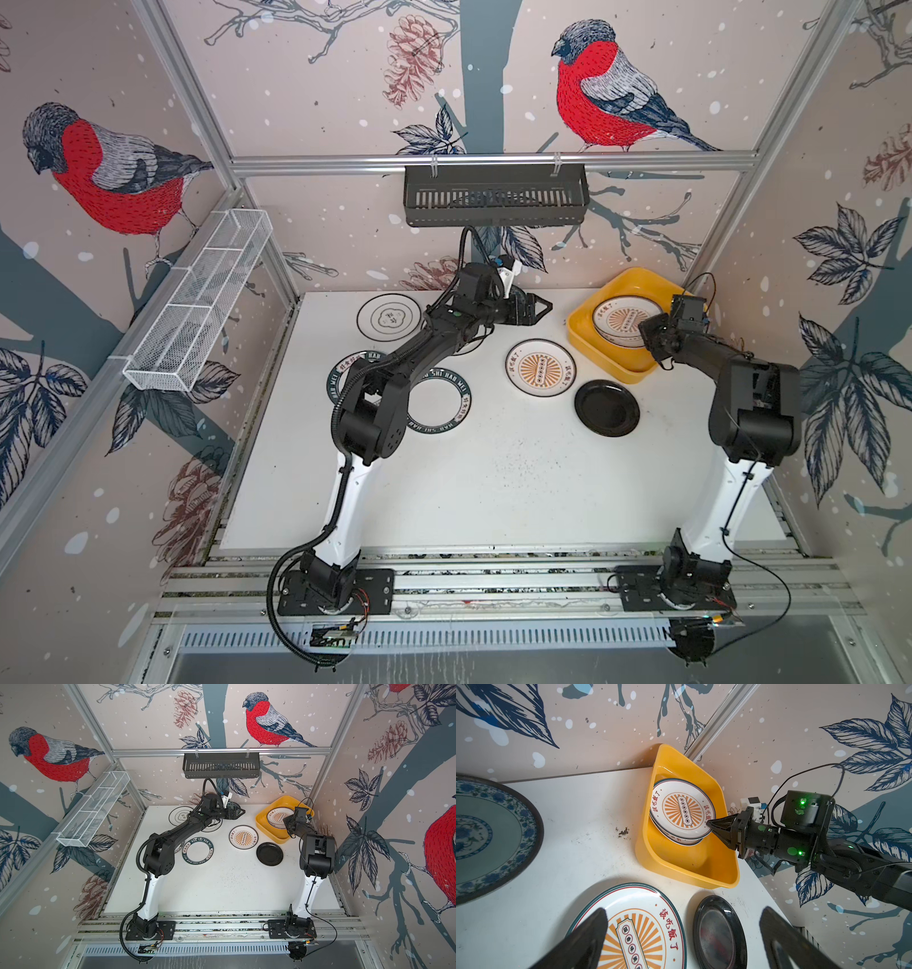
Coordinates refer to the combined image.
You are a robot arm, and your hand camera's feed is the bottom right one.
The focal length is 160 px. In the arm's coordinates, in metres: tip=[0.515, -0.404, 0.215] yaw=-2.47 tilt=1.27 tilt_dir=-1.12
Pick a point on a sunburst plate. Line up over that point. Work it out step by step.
Sunburst plate: pixel (683, 810)
Spot straight below the gripper: (594, 951)
Gap right in the image ~ 0.114 m
Gap up in the image ~ 0.285 m
Image right, in the arm's axes = (cos(yaw), sin(yaw)) = (cos(-2.47), sin(-2.47)) = (-0.783, -0.622)
Image up, in the arm's axes = (-sin(yaw), cos(yaw)) = (0.622, -0.783)
Move = gap right * image right + gap up * image up = 0.114 * (-0.783, -0.622) + 0.285 * (0.622, -0.783) = (0.088, -0.294) m
New position = tip + move = (0.515, -0.404) + (0.088, -0.294) = (0.603, -0.698) m
Length of the move = sqrt(0.088**2 + (-0.294)**2) = 0.307 m
Lined up before moving (within 0.02 m)? 0.307 >= 0.02, so no
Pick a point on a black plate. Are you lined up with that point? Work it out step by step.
Black plate: pixel (717, 933)
Spot straight below the gripper: (594, 951)
Gap right in the image ~ 0.227 m
Gap up in the image ~ 0.040 m
Image right, in the arm's axes = (cos(yaw), sin(yaw)) = (cos(-2.47), sin(-2.47)) = (-0.783, -0.622)
Image up, in the arm's axes = (-sin(yaw), cos(yaw)) = (0.622, -0.783)
Move = gap right * image right + gap up * image up = 0.227 * (-0.783, -0.622) + 0.040 * (0.622, -0.783) = (-0.153, -0.173) m
New position = tip + move = (0.515, -0.404) + (-0.153, -0.173) = (0.362, -0.577) m
Length of the move = sqrt((-0.153)**2 + (-0.173)**2) = 0.231 m
Lined up (within 0.02 m)? 0.231 >= 0.02, so no
